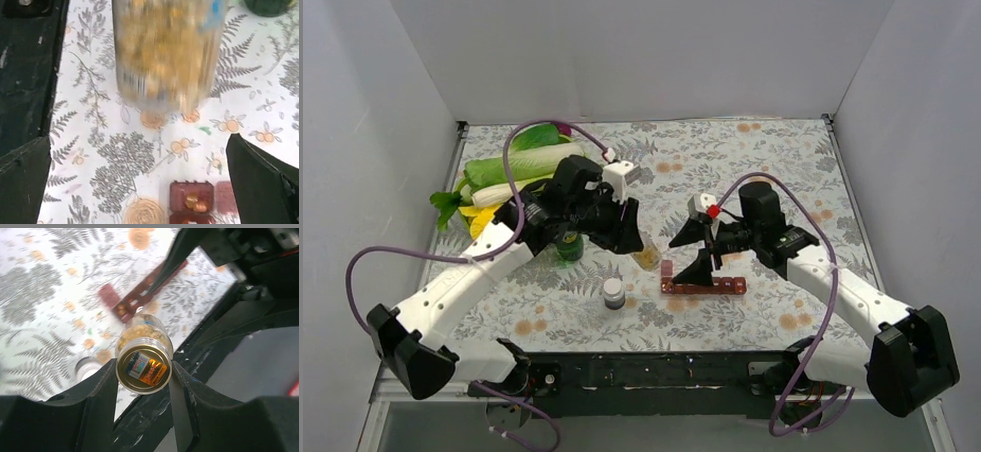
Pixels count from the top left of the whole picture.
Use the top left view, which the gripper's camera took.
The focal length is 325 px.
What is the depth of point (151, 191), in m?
0.315
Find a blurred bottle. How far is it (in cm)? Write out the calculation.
Pixel: (168, 26)
Edge pixels: (112, 7), (226, 7)
Span in pixels = 226 - 112 = 114 px
True span ≈ 4.6 cm
Distance from the camera = focal length · true span / span in pixels = 325 · 4.6 / 114 = 13.1 cm
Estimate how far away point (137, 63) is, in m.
0.140
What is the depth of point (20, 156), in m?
0.116
